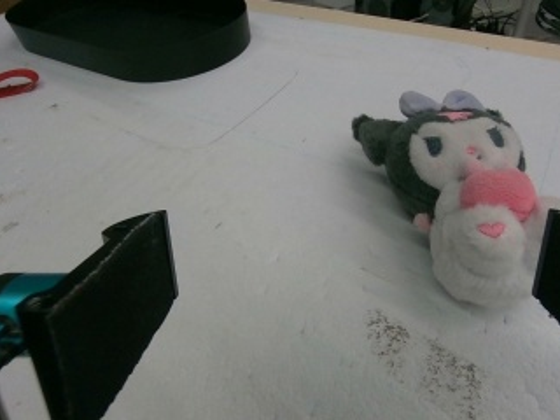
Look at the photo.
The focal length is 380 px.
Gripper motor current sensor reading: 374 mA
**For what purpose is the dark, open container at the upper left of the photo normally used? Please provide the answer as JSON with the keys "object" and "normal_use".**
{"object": "dark open container", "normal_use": "holding or storing items"}

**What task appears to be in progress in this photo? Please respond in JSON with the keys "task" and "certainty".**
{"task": "The gripper appears to be approaching the plush toy, possibly to pick it up", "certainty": "moderate"}

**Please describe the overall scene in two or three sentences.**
A plush character with a dark hood, a white face and pink details lies on a white, somewhat marked surface. A dark container with rounded ends stands at the upper left, with part of a red object near the left edge. The black jaws of a gripper are visible at the left and right sides of the view.

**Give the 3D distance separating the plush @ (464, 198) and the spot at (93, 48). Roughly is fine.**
approximately 34 cm

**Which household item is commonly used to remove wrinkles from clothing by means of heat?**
A clothes iron

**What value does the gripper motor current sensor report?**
374 mA

